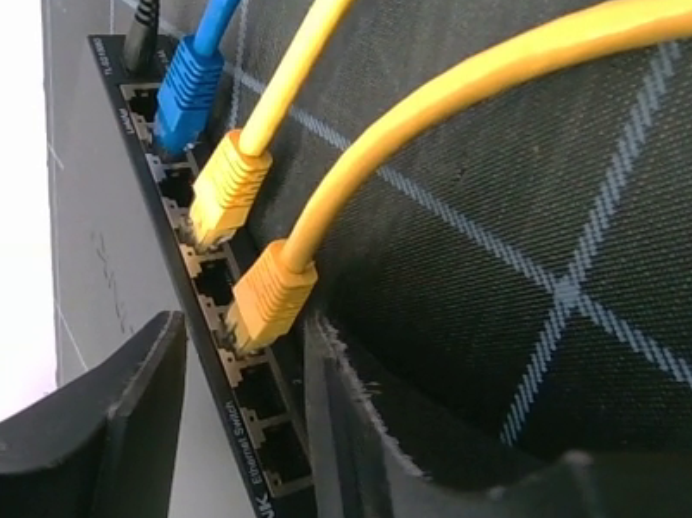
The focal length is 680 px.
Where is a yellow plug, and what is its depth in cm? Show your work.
Pixel: (271, 294)
Opposite edges: (240, 281), (295, 321)
Span in the image = sqrt((295 - 240)^2 + (321 - 281)^2) = 68 px
Actual span ≈ 1.4 cm
Depth = focal length * actual span / span in the image = 680 * 1.4 / 68 = 14.0 cm
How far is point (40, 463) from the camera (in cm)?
6.7
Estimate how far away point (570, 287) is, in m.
0.09
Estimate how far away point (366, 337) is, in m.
0.14
